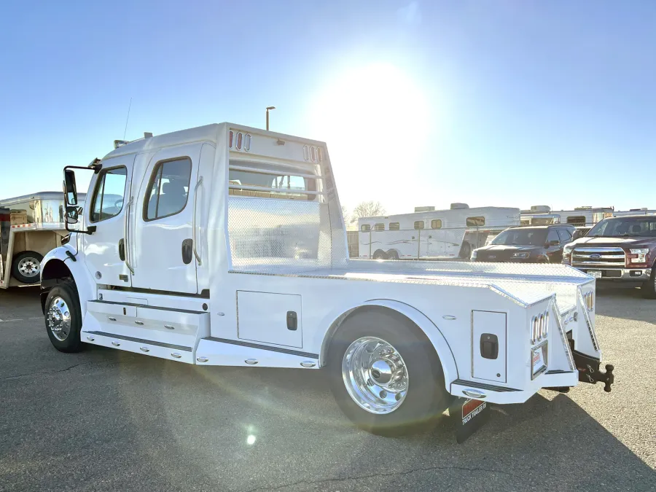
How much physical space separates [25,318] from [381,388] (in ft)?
27.4

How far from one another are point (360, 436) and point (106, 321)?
3.44m

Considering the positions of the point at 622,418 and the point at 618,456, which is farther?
the point at 622,418

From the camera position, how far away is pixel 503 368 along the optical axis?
9.82 feet

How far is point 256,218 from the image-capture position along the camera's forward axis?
5.08 m

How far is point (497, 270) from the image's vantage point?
5.13m

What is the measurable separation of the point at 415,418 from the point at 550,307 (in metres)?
1.14

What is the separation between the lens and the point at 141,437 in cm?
372

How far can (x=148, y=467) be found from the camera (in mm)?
3248

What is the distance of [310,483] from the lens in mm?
3010

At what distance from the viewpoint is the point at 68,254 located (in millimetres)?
6195

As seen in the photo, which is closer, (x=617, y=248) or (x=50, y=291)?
(x=50, y=291)

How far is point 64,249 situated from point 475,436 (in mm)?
5329

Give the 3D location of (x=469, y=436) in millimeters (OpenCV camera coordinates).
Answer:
(947, 1278, 3355)

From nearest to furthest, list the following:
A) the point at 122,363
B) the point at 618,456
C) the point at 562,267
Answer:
the point at 618,456 < the point at 562,267 < the point at 122,363

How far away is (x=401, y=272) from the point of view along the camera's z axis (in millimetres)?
5496

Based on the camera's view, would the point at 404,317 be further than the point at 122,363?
No

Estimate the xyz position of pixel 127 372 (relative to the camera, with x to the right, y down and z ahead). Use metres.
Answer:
(-2.21, 1.40, 5.50)

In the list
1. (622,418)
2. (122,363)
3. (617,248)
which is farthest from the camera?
(617,248)

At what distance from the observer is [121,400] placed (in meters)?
4.56

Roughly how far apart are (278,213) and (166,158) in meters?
1.29

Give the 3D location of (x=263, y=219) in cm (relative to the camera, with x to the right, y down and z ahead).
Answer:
(-67, -28, 515)

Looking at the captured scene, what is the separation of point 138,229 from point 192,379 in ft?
5.54
